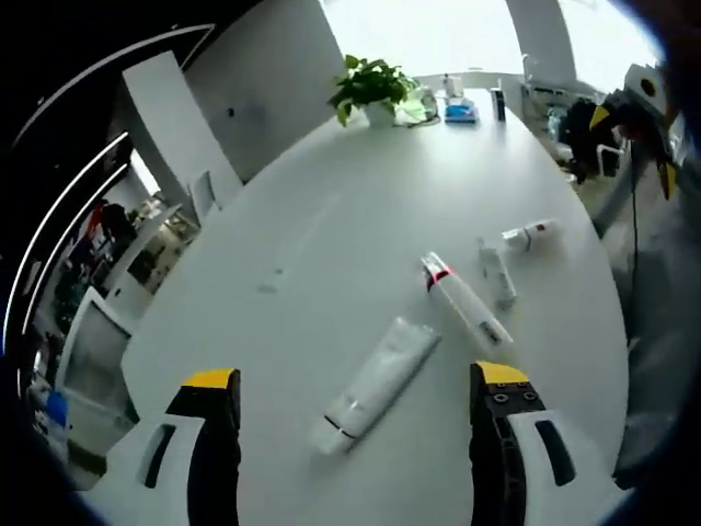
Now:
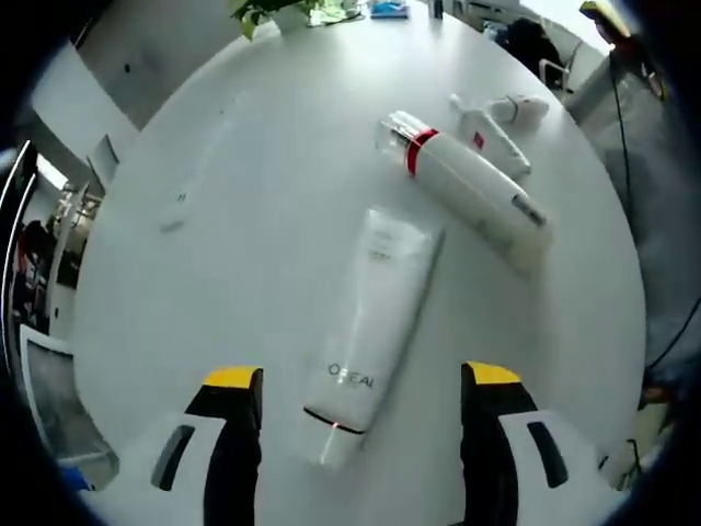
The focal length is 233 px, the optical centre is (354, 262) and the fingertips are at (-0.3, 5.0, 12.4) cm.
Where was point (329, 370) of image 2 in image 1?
[347, 399]
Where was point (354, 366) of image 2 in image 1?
[360, 401]
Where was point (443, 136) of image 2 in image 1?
[451, 276]
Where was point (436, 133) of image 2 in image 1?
[447, 274]
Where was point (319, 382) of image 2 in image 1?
[339, 404]
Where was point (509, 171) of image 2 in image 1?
[498, 299]
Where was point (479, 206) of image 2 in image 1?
[461, 325]
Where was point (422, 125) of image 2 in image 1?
[443, 264]
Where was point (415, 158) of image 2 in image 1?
[431, 288]
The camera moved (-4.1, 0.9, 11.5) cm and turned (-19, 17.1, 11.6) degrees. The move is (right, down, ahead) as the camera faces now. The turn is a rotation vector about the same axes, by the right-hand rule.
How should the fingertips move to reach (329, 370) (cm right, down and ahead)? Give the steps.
Match in image 1: (347, 399)
Lens distortion: too large to triangulate
Depth by eye: about 13.1 cm
Right of the camera: about -1.6 cm
Down from the camera: about 6.6 cm
From the fingertips = (right, down, depth) - fingertips = (-1.6, 6.6, 13.1) - (-0.3, 5.0, 12.4) = (-1.3, 1.6, 0.7) cm
Between the fingers? maybe
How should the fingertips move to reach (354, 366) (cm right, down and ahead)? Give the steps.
Match in image 1: (360, 401)
Lens distortion: too large to triangulate
Depth by eye: about 13.1 cm
Right of the camera: about 0.0 cm
Down from the camera: about 6.3 cm
From the fingertips = (right, down, depth) - fingertips = (0.0, 6.3, 13.1) - (-0.3, 5.0, 12.4) = (0.3, 1.3, 0.7) cm
Between the fingers? maybe
